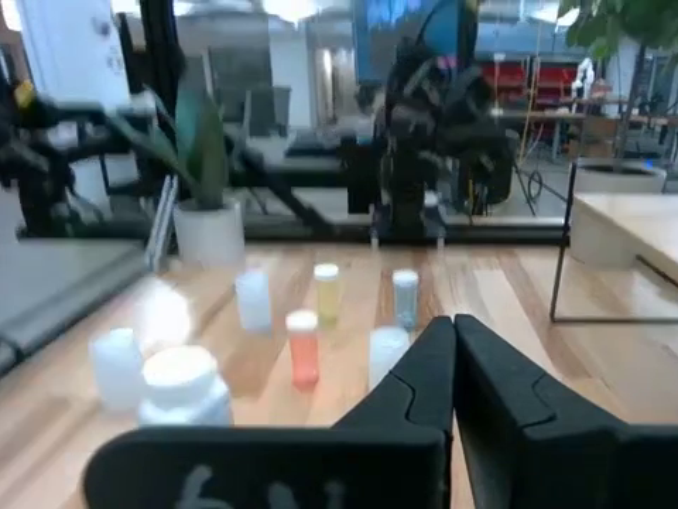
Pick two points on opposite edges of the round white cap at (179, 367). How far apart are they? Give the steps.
True size: about 3.5 cm
Edges: (175, 347), (186, 402)
Size in the image = sqrt((186 - 175)^2 + (402 - 347)^2) = 56 px
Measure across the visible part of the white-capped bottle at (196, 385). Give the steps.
True size: about 4.6 cm
Edges: (147, 385), (226, 385)
Size in the image = 226 - 147 = 79 px
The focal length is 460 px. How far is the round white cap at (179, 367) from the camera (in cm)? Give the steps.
Depth = focal length * true size / size in the image = 460 * 3.5 / 56 = 28.8 cm
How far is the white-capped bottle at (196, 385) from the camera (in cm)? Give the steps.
Depth = focal length * true size / size in the image = 460 * 4.6 / 79 = 26.8 cm
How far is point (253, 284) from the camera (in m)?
0.463
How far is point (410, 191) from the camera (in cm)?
73.3
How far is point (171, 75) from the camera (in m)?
0.712
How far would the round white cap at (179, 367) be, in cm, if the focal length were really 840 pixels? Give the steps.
Depth = focal length * true size / size in the image = 840 * 3.5 / 56 = 52.5 cm
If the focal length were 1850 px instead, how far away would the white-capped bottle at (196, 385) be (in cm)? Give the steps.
Depth = focal length * true size / size in the image = 1850 * 4.6 / 79 = 107.7 cm
